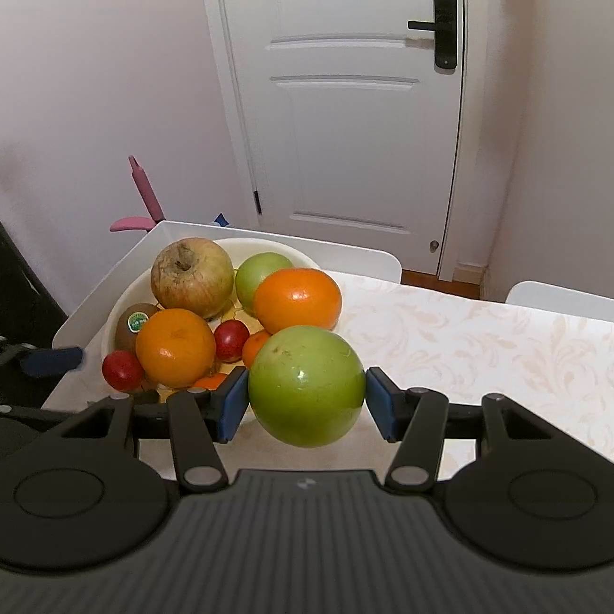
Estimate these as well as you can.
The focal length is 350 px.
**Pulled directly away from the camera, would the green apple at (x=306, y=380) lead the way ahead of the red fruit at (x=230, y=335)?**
no

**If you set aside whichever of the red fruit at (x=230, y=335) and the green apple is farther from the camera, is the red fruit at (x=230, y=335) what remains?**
no

